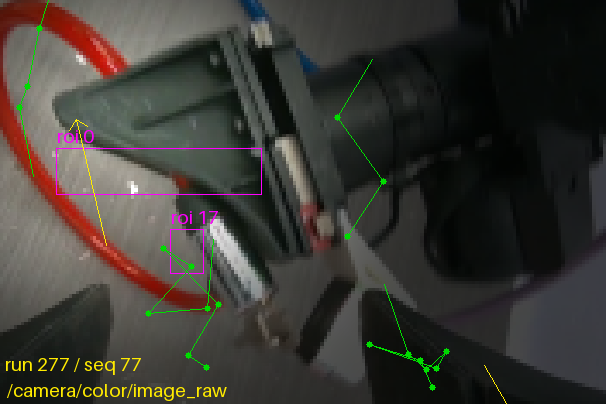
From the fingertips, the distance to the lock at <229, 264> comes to 6.8 cm.
